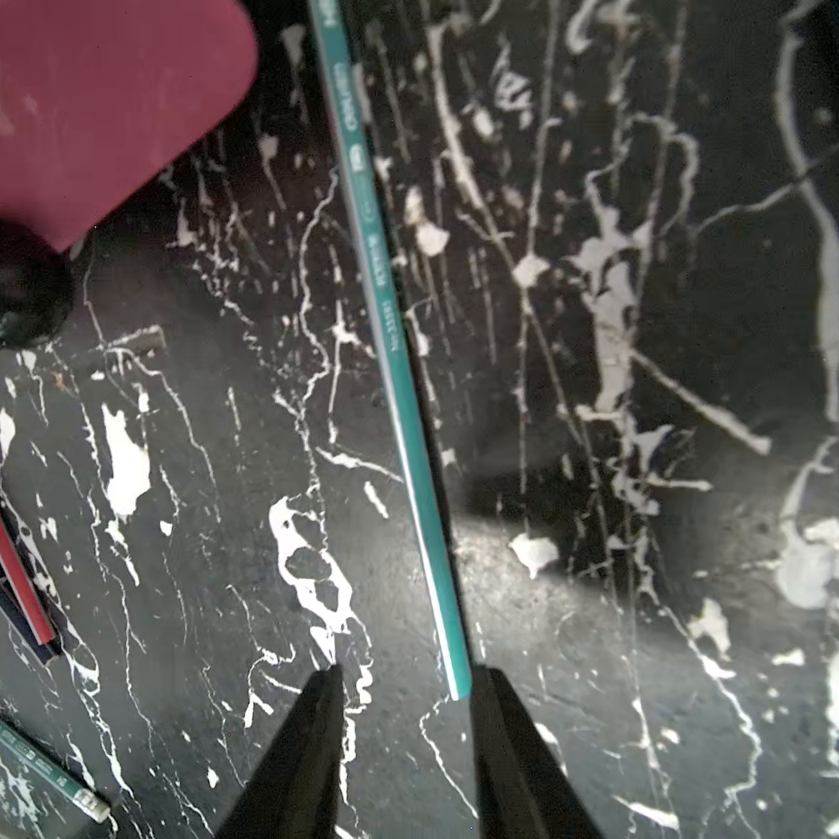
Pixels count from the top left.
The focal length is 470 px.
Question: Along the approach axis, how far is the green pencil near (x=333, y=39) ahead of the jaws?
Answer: 66 mm

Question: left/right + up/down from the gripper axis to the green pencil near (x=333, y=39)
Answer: 18 mm left / 113 mm up

